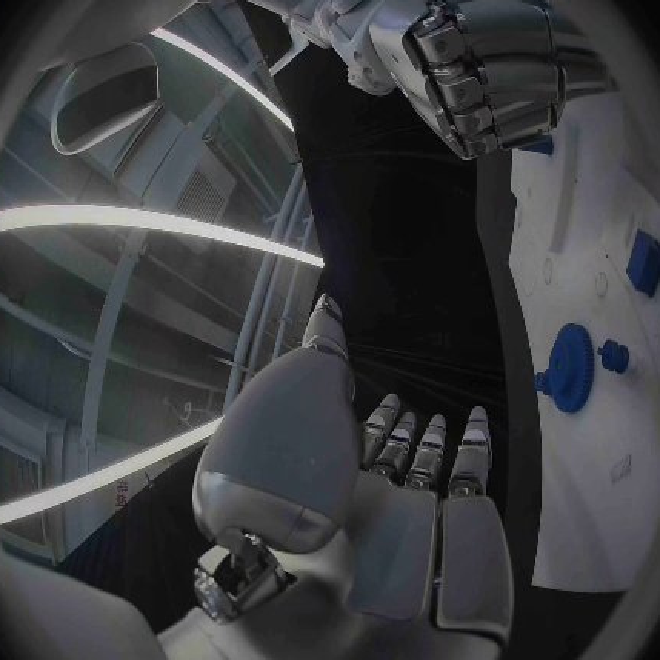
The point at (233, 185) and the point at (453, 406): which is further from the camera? The point at (233, 185), by depth.
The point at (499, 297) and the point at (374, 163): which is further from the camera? The point at (374, 163), by depth.
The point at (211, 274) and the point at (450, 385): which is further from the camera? The point at (211, 274), by depth.
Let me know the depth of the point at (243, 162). Roughly 204.5 cm.
